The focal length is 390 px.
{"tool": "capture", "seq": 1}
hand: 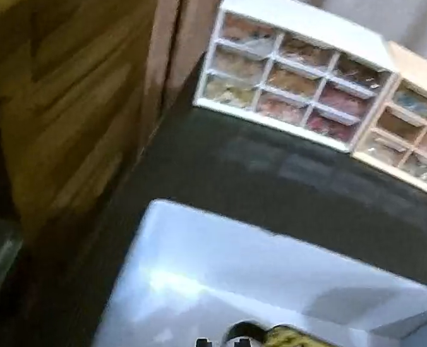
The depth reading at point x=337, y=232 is 32.8 cm.
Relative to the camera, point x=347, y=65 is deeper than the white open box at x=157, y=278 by 11.0 cm.
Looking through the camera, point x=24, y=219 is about 40.4 cm away.
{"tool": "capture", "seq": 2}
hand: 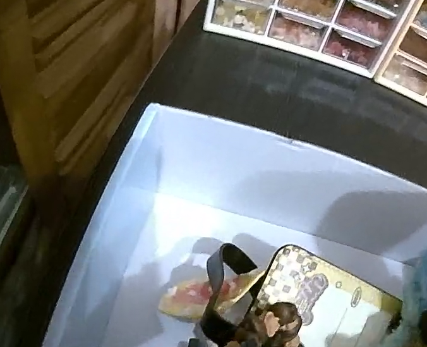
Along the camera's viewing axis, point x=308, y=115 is 31.4 cm out.
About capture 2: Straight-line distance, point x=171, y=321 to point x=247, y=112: 17.5 cm.
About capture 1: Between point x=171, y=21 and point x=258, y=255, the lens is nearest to point x=258, y=255.
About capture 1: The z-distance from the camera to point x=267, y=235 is 21.7 cm.
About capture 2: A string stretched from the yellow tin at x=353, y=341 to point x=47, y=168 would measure 38.7 cm.
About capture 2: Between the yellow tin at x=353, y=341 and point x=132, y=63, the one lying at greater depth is point x=132, y=63.
